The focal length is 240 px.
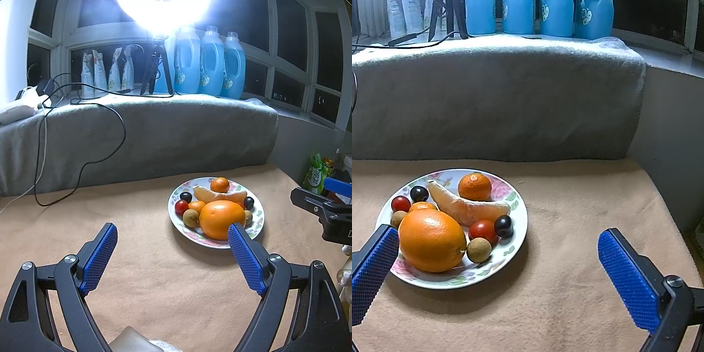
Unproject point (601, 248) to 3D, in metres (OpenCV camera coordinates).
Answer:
(0.037, 0.036, 0.113)

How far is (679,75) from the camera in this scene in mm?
327

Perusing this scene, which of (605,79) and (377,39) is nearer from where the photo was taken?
(605,79)

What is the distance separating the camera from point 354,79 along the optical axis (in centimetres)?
28.6

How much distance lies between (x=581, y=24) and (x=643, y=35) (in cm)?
71.7

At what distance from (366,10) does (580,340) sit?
1.28m

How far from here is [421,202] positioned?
0.27 m

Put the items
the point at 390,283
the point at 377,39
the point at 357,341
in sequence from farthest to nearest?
1. the point at 377,39
2. the point at 390,283
3. the point at 357,341

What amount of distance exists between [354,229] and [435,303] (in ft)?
0.55

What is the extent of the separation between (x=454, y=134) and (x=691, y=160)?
48.3cm

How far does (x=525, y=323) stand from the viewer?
0.645ft

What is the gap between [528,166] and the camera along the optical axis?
397 millimetres

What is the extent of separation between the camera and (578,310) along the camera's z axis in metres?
0.21

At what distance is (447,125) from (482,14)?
1.043ft

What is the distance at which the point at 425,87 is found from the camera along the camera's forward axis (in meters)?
0.31

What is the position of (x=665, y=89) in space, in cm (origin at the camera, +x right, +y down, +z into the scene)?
(23.7, -14.0, 34.2)

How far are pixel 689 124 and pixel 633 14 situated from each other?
867 mm

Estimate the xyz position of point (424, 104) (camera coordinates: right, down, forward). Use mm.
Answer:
(-156, -108, 330)

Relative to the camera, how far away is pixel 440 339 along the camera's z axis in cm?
17.5

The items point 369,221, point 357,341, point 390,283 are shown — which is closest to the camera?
point 357,341

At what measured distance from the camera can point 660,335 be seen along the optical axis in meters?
0.05

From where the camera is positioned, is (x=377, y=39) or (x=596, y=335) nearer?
(x=596, y=335)

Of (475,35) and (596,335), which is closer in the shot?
(596,335)
